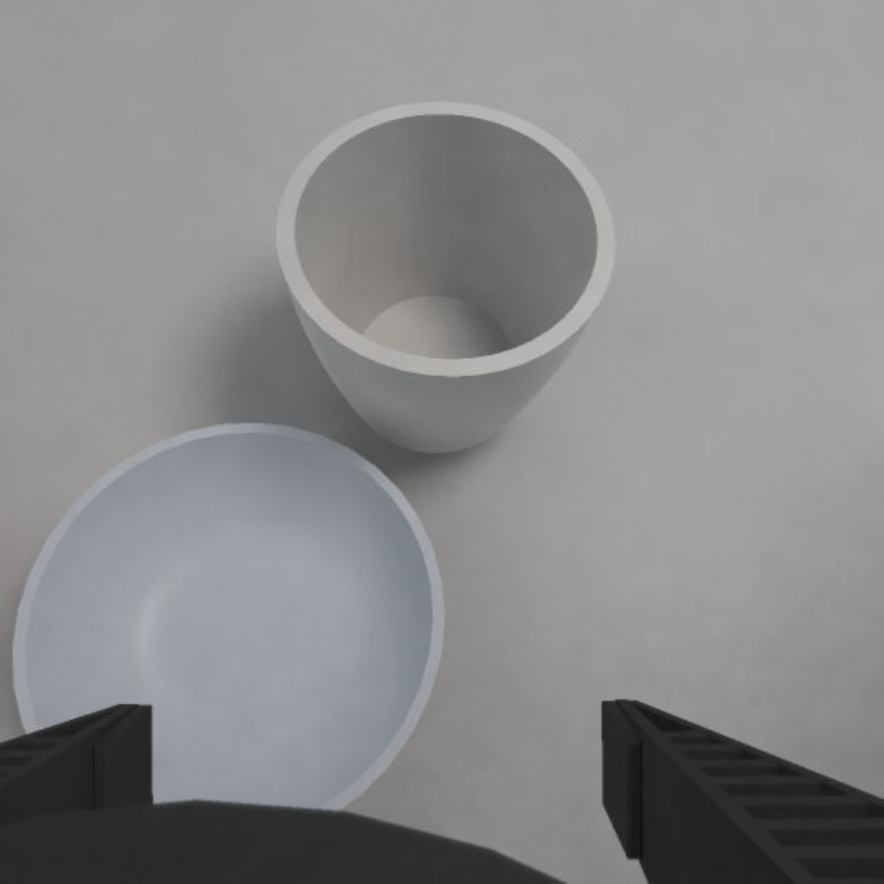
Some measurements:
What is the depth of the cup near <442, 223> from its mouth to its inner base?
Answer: 2.7 inches
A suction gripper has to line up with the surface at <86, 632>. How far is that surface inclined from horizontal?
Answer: 51°
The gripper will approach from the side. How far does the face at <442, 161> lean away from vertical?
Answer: 5°
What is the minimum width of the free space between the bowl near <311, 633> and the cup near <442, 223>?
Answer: 0.4 inches
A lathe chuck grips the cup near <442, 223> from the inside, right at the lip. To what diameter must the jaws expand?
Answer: 3.0 inches
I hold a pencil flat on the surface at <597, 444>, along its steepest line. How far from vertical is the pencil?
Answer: 90°
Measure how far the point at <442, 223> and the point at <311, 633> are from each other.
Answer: 5.1 inches
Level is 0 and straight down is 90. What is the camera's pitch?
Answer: 66°
